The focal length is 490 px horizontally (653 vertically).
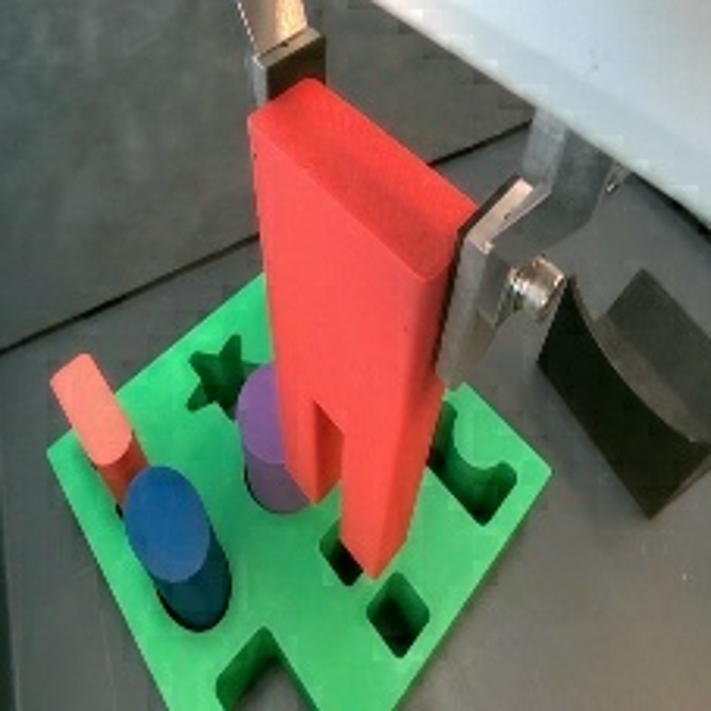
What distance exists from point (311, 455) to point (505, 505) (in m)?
0.144

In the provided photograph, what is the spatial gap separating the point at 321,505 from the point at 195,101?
0.304m

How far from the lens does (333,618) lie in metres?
0.265

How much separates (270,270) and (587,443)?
308 mm

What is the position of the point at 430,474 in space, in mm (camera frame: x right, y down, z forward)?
(47, 56, 308)

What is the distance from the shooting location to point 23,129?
1.281 ft

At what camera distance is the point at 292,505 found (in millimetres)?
288

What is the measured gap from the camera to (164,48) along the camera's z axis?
1.390ft

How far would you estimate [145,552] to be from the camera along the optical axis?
22.8cm

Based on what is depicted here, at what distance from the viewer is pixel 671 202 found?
52.0cm

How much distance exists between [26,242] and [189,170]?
0.143 meters

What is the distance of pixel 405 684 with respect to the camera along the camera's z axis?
9.91 inches

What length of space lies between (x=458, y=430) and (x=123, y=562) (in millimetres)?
213

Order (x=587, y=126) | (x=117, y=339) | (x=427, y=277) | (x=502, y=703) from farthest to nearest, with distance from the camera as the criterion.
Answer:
(x=117, y=339) > (x=502, y=703) > (x=427, y=277) > (x=587, y=126)

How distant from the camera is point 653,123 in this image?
0.064 m

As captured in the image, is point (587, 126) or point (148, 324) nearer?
point (587, 126)

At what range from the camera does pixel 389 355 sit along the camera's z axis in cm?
13.2

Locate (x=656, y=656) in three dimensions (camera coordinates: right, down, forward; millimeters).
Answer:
(187, 141, 308)

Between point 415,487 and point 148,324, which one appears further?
point 148,324

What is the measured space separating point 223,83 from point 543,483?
369 millimetres

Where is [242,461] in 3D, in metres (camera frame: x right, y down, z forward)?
(-0.071, 0.051, 0.308)

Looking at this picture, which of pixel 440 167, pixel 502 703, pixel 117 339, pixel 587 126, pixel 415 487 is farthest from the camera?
pixel 440 167

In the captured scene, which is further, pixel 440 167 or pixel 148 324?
pixel 440 167
